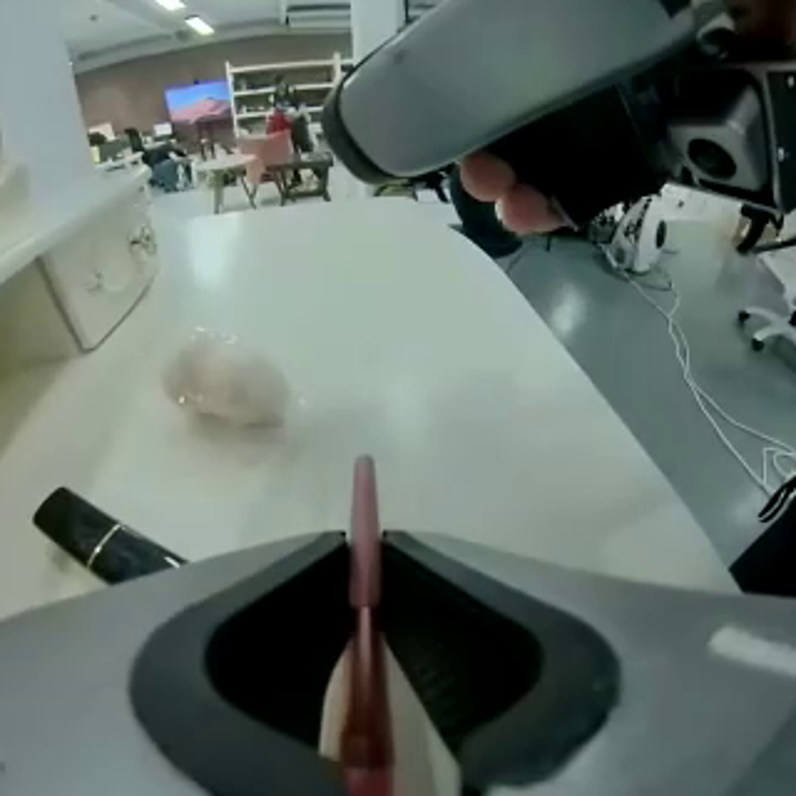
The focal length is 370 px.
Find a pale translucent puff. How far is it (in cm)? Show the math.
Location: (222, 371)
Endpoints: (167, 361), (286, 406)
Span in the image = sqrt((286 - 167)^2 + (406 - 361)^2) = 127 px
Real span ≈ 5.5 cm
Distance = focal length * real span / span in the image = 370 * 5.5 / 127 = 16.0 cm
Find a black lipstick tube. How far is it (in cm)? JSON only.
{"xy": [108, 533], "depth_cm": 10.5}
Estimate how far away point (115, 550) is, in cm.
10.1
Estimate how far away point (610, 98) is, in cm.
10.0
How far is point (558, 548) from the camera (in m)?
0.117
